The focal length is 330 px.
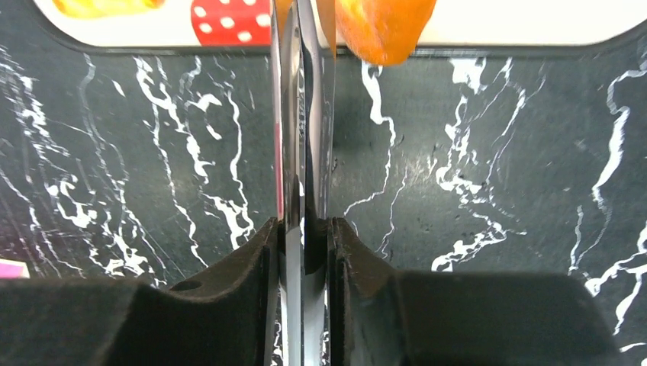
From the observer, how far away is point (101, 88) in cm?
22.0

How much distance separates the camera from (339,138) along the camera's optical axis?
215 mm

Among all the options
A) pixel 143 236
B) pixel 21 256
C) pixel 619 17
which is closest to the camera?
pixel 619 17

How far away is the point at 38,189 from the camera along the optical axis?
25.7 centimetres

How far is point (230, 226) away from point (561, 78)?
235 millimetres

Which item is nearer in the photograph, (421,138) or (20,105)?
(421,138)

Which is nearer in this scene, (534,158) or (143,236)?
(534,158)

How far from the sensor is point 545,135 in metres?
0.199

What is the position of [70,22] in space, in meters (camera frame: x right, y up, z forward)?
(-0.149, 0.097, 0.193)

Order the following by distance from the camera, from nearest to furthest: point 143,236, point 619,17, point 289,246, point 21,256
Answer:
point 289,246
point 619,17
point 143,236
point 21,256

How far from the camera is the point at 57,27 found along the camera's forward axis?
0.643 feet

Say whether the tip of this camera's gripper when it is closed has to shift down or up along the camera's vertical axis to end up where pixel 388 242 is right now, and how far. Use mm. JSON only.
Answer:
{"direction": "down", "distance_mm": 23}

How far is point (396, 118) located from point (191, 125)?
0.446 ft

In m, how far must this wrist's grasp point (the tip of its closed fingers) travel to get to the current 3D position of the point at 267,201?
0.095

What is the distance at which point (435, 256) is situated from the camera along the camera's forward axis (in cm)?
24.0

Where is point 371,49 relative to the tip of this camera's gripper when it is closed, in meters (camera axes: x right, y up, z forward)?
(0.030, 0.081, 0.004)

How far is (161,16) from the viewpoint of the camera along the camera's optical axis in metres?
0.191

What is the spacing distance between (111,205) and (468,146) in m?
0.264

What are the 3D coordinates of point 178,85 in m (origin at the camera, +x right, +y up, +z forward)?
(-0.095, 0.065, 0.214)

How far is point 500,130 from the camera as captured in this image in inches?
7.93

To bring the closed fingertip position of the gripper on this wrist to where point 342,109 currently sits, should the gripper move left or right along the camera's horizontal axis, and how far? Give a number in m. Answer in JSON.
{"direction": "right", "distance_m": 0.020}

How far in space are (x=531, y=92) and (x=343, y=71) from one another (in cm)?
11.1

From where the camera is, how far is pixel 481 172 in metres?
0.213

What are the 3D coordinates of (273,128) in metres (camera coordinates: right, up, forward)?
(-0.033, 0.038, 0.218)

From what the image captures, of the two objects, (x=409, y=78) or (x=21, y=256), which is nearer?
(x=409, y=78)

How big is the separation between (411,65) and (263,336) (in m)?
0.164

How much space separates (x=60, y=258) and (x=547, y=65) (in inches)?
15.31
